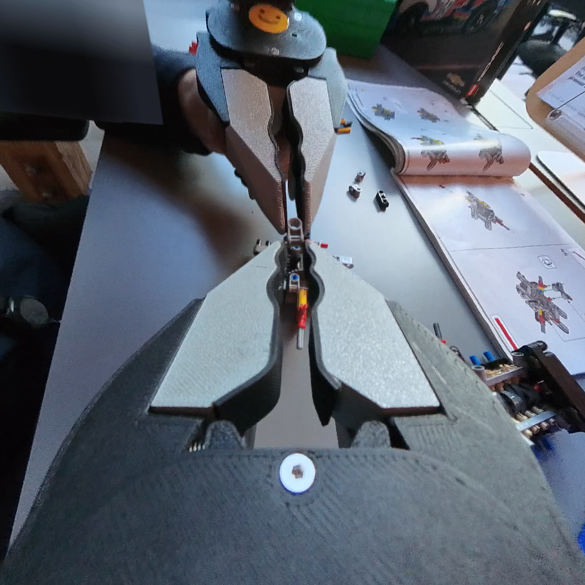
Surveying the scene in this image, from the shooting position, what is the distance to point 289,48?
169mm

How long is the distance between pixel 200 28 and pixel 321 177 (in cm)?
57.9

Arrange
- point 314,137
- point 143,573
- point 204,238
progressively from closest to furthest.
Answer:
1. point 143,573
2. point 314,137
3. point 204,238

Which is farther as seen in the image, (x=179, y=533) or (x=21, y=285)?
(x=21, y=285)

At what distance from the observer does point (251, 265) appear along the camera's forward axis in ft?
0.37

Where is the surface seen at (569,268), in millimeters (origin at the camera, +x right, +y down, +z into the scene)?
(304, -28, 315)

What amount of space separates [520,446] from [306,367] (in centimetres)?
16.2

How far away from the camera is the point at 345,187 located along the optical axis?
1.091 feet

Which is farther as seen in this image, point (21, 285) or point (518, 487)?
point (21, 285)

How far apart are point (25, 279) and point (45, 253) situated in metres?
0.07

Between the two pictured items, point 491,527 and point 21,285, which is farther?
point 21,285

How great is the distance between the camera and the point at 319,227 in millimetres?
292

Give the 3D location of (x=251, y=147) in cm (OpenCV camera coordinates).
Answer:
(-2.1, -7.6, 14.7)

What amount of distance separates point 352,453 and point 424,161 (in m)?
0.37

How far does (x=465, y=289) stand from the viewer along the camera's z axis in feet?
0.89

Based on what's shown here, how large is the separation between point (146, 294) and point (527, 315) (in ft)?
1.09

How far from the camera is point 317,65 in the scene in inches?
6.89

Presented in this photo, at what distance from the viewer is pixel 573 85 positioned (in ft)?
1.18

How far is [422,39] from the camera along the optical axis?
0.54m

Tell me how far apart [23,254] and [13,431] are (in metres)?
0.14

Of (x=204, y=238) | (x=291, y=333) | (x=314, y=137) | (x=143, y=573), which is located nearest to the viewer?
(x=143, y=573)

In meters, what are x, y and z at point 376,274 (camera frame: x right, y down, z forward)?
(0.079, -0.019, 0.272)

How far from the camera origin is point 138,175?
288mm
